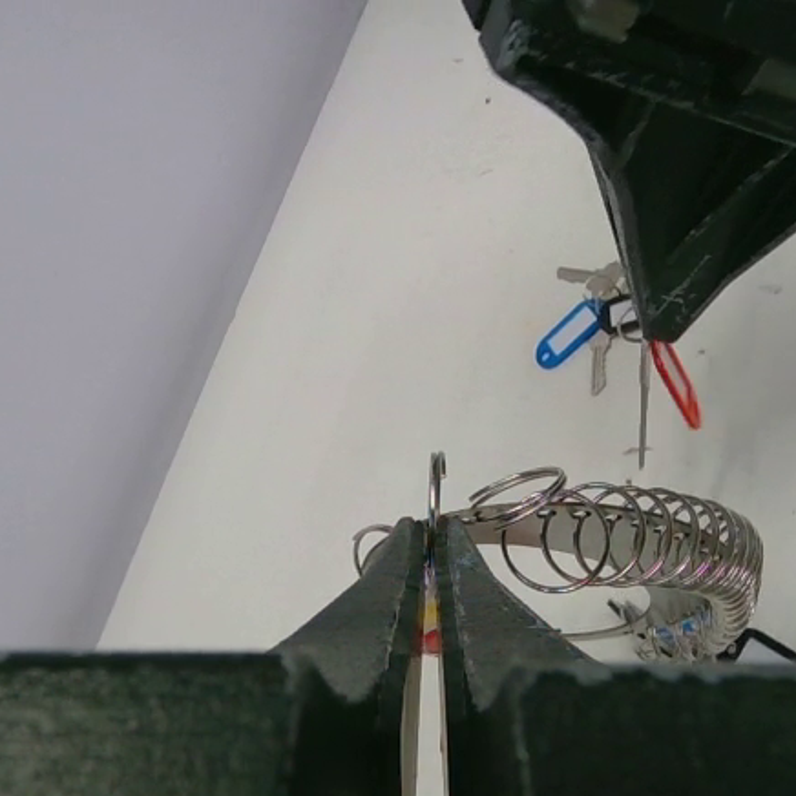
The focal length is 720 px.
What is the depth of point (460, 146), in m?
0.55
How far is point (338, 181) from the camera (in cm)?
65.3
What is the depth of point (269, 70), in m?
0.72
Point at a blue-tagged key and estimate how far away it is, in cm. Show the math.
Position in the image: (577, 327)
Endpoints: (539, 363), (599, 308)
Apparent size = √((599 − 539)² + (363 − 308)²) = 81 px
True size ≈ 4.5 cm
Distance from the camera = focal length × true size ÷ apparent size = 720 × 4.5 ÷ 81 = 40.0 cm
